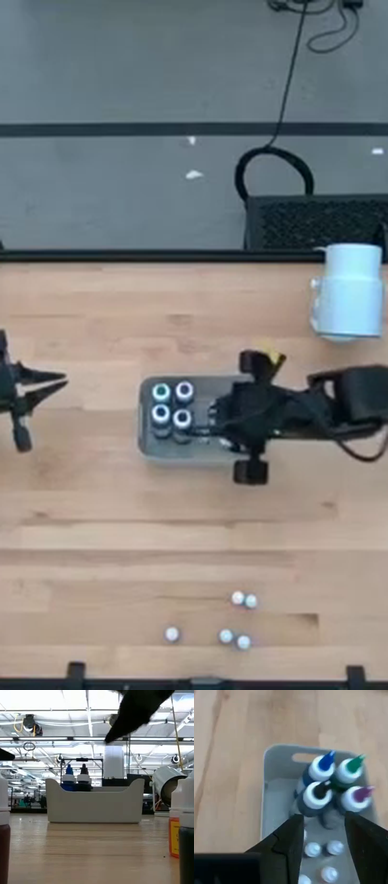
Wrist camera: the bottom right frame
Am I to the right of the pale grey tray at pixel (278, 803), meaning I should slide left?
Yes.
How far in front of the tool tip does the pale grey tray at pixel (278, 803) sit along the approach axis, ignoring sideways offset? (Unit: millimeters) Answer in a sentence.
The remaining forward travel before the fingers are even with the pale grey tray at pixel (278, 803) is 149 mm.
